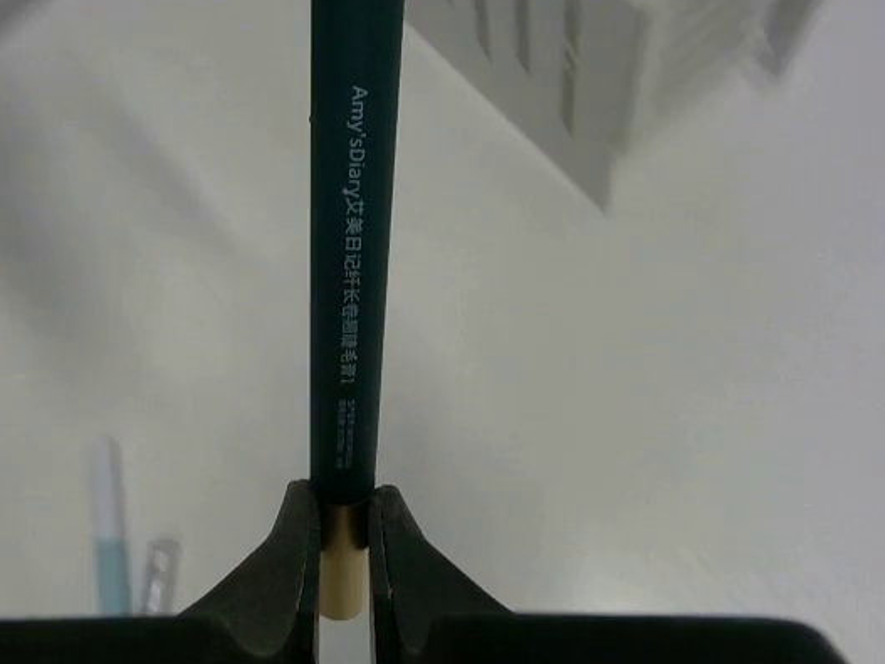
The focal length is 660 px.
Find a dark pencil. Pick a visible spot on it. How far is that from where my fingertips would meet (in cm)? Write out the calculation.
Where the fingertips would meet: pixel (347, 501), depth ≈ 14.9 cm
Dark pencil: pixel (356, 27), depth ≈ 8.9 cm
Forward = object depth - fingertip depth = 8.9 - 14.9 = -6.0 cm
Right of the fingertips ≈ 0.2 cm
Down from the fingertips ≈ -7.3 cm
Distance = √(forward² + right² + down²) = √((-6.0)² + 0.2² + (-7.3)²) = 9.5 cm
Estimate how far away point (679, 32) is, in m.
0.268
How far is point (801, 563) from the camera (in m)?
0.267
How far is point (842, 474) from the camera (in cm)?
27.1
